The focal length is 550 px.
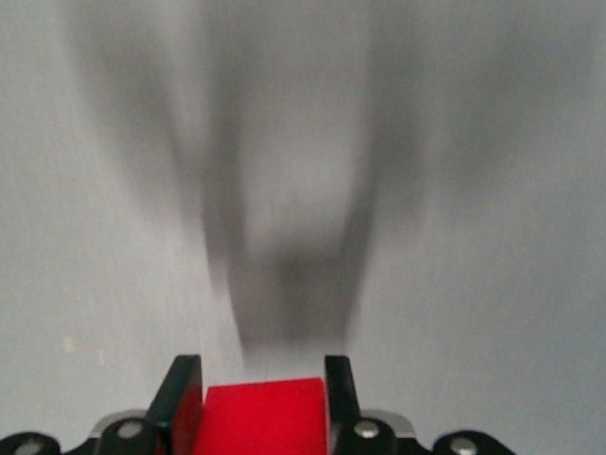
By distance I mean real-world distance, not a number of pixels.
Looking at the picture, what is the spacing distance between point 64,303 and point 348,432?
0.105 metres

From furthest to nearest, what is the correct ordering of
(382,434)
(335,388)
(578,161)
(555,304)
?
(555,304), (578,161), (335,388), (382,434)

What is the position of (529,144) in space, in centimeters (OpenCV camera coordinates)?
(6.5, -2.4, 15.9)

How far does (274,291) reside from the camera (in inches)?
7.13

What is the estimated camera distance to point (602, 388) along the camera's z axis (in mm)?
209

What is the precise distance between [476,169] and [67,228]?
0.123 m

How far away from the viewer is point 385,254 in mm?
177

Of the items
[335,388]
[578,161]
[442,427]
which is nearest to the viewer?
[335,388]

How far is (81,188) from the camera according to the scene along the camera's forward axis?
158 mm

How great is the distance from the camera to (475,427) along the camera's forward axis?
21.5 cm

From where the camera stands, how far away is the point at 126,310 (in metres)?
0.180

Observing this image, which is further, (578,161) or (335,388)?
(578,161)

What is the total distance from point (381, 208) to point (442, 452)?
0.251ft

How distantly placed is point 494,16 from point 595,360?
131 mm

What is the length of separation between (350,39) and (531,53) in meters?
0.049

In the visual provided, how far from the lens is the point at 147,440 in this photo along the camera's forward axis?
0.378 feet

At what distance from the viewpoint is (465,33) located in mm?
143

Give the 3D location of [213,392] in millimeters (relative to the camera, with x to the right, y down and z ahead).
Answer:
(-25, 46, 155)

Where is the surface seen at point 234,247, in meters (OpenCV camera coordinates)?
(-0.021, 0.006, 0.172)

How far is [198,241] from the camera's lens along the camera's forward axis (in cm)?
17.0

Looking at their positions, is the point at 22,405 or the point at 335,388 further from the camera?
the point at 22,405

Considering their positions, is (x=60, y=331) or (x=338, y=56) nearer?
(x=338, y=56)

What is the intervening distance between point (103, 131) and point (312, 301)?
0.085 metres
